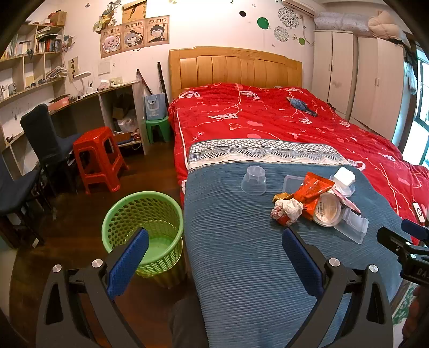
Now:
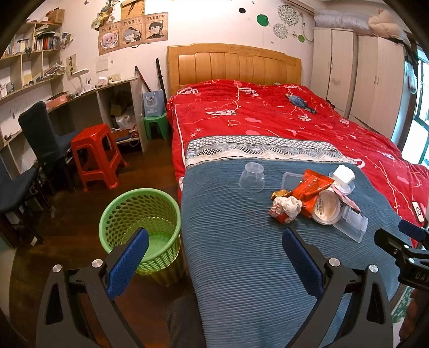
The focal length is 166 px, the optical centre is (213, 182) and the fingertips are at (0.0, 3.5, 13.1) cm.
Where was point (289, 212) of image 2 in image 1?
[291, 214]
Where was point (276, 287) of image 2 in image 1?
[278, 288]
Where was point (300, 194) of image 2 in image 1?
[301, 197]
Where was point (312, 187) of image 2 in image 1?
[313, 190]
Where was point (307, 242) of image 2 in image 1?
[307, 243]
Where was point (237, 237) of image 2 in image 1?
[239, 239]
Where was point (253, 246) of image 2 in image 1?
[255, 247]
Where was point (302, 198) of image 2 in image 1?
[303, 201]
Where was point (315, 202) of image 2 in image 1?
[316, 205]
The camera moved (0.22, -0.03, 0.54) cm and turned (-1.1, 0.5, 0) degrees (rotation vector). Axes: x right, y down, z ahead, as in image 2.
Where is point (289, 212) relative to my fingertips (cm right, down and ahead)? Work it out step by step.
In image 1: (291, 214)
Lens distortion: small
Without the rotation = (291, 214) rotated by (1.1, -0.5, 0) degrees = (289, 211)
Shift in y = 211 - 212 = -1 px, too small to triangulate
Estimated depth ~ 25.7 cm
Right of the camera ~ 12.9 cm
Down from the camera ~ 5.1 cm
From the fingertips = (right, down, depth) - fingertips = (12.9, 5.1, 25.7) - (0.0, 3.5, 13.1) = (12.9, 1.6, 12.6) cm
Would closing now pinch that exact spot? no
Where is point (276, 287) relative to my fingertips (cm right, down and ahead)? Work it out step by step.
In image 1: (278, 288)
Lens distortion: too large to triangulate
Estimated depth ~ 19.7 cm
Right of the camera ~ 9.4 cm
Down from the camera ~ 15.8 cm
From the fingertips = (right, down, depth) - fingertips = (9.4, 15.8, 19.7) - (0.0, 3.5, 13.1) = (9.4, 12.3, 6.6) cm
Would closing now pinch that exact spot? no
